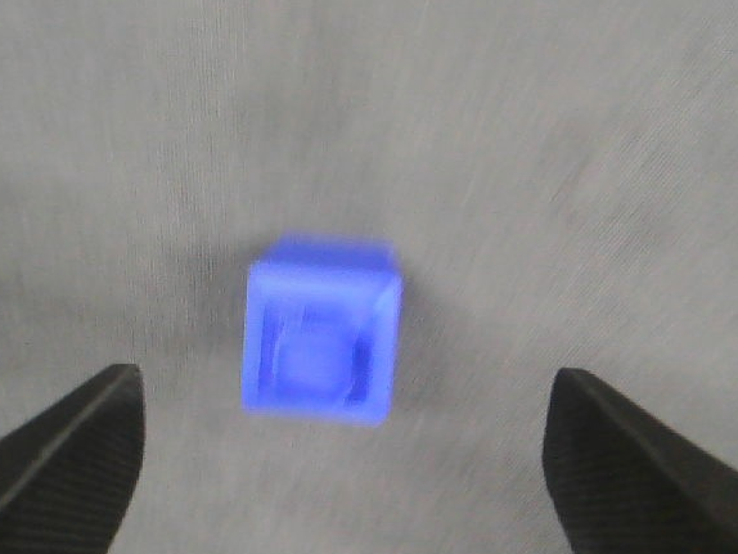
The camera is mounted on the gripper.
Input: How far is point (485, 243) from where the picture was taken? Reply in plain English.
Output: Somewhere near 25.8 cm.
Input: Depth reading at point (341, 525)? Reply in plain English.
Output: About 28.2 cm from the camera.
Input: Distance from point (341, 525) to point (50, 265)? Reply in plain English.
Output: Around 16.6 cm, point to point.
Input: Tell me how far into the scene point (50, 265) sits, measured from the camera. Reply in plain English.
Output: That's 26.2 cm.
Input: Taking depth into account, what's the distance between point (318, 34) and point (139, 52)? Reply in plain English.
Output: Just about 7.0 cm.
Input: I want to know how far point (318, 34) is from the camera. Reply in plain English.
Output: Roughly 24.4 cm from the viewpoint.
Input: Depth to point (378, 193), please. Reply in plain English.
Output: Depth: 25.5 cm.
